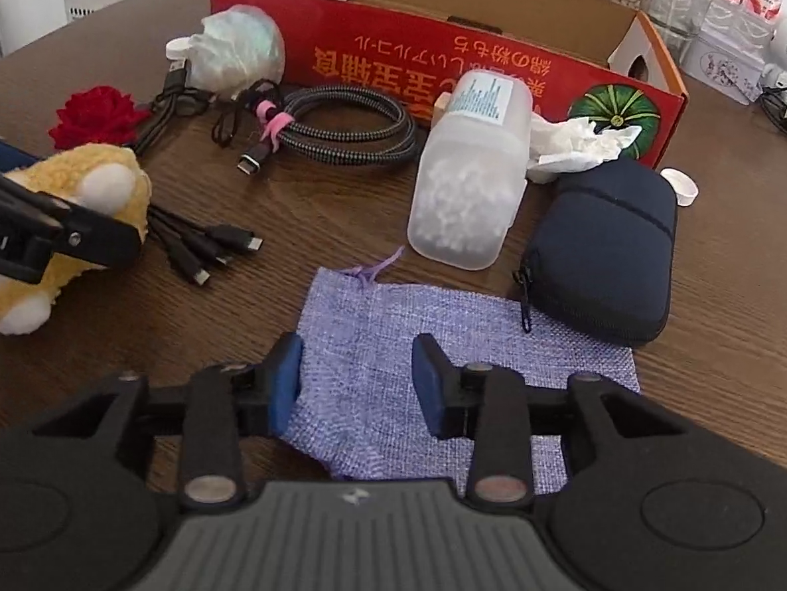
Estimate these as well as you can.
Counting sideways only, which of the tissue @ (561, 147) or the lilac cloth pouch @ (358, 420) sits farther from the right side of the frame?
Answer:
the lilac cloth pouch
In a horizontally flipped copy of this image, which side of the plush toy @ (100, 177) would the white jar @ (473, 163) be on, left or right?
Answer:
left
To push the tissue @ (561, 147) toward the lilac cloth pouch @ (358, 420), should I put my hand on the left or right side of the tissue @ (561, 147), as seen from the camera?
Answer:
right
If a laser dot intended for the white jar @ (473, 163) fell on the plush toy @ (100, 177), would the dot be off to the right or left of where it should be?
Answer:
left
